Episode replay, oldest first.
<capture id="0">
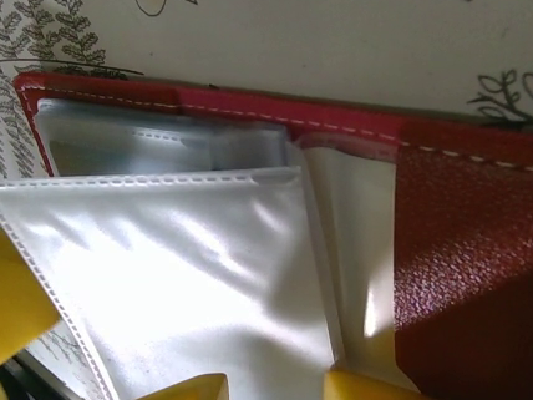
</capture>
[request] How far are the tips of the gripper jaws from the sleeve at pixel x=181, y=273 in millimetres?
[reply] Approximately 30 mm
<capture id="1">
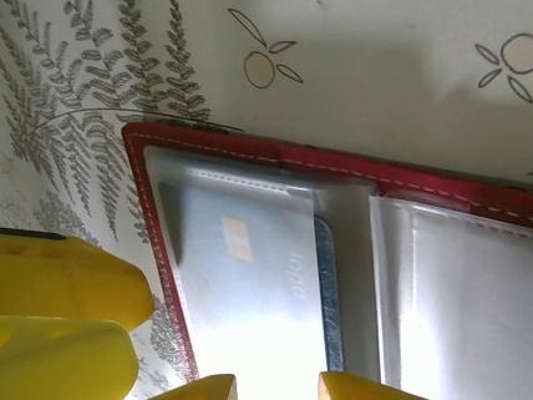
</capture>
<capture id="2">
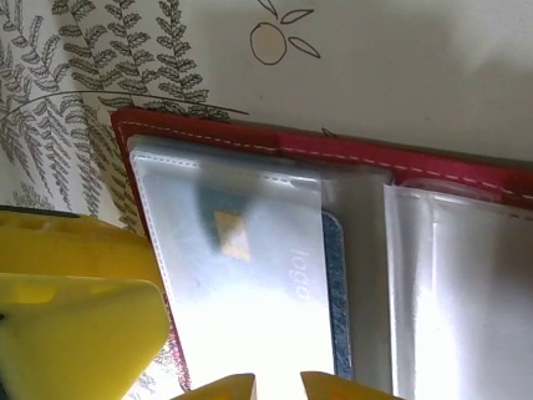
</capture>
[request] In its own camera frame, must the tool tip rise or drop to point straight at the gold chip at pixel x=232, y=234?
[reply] Up
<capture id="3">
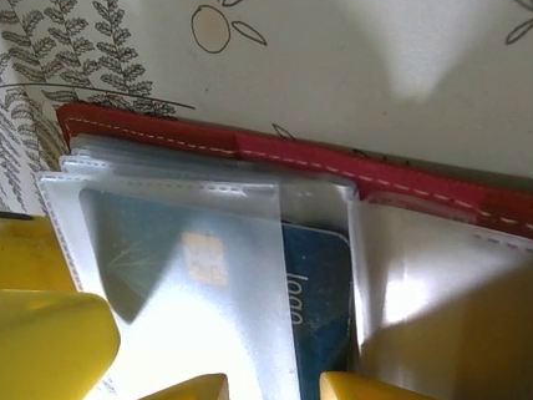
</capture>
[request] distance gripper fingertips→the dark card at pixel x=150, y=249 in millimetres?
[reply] Approximately 39 mm
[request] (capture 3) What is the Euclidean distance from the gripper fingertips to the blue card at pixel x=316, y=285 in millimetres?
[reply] Approximately 26 mm
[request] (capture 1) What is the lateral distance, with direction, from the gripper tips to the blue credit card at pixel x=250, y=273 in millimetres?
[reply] 6 mm to the left
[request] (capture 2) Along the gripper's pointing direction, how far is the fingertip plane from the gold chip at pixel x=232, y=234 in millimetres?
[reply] Approximately 23 mm
